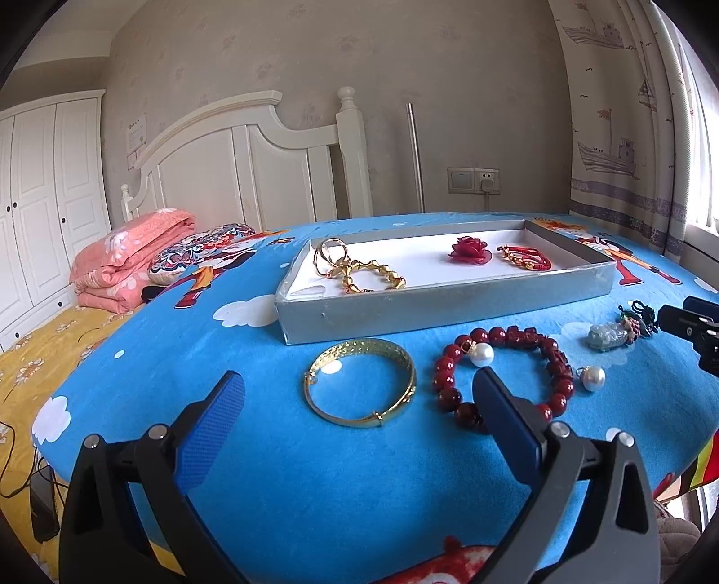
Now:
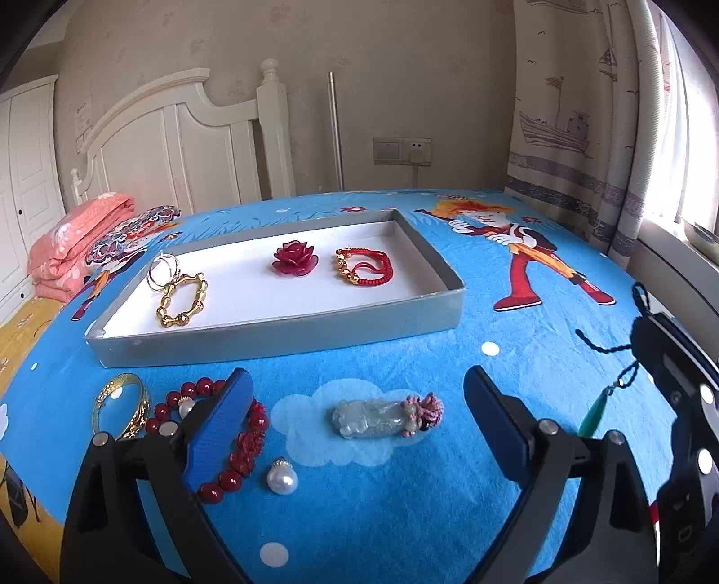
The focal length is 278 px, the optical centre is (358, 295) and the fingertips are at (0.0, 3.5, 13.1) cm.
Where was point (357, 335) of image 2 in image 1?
[561, 296]
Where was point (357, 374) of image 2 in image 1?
[577, 319]
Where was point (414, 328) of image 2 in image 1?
[590, 292]
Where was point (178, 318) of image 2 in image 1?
[391, 290]
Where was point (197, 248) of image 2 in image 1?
[356, 240]
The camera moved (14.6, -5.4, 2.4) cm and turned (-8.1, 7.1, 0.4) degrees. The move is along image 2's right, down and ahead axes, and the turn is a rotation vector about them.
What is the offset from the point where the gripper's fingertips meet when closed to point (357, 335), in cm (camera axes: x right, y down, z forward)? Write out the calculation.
In image 1: (561, 296)
Lens distortion: too large to triangulate
Estimated depth ≈ 17.1 cm
Right of the camera = (x − centre x) × depth / focal length = (357 − 358) × 17.1 / 278 = -0.1 cm
Down from the camera = (y − centre y) × depth / focal length = (335 − 295) × 17.1 / 278 = 2.5 cm
From the fingertips = (right, down, depth) − fingertips = (-0.1, 2.5, 17.1) − (0.0, 3.5, 13.1) = (-0.1, -1.0, 4.0) cm
Would closing now pinch that exact spot? no
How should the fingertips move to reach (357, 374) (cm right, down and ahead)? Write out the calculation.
In image 1: (577, 319)
Lens distortion: too large to triangulate
Estimated depth ≈ 15.8 cm
Right of the camera = (x − centre x) × depth / focal length = (357 − 358) × 15.8 / 278 = -0.1 cm
Down from the camera = (y − centre y) × depth / focal length = (374 − 295) × 15.8 / 278 = 4.5 cm
From the fingertips = (right, down, depth) − fingertips = (-0.1, 4.5, 15.8) − (0.0, 3.5, 13.1) = (-0.1, 1.0, 2.7) cm
Would closing now pinch that exact spot? no
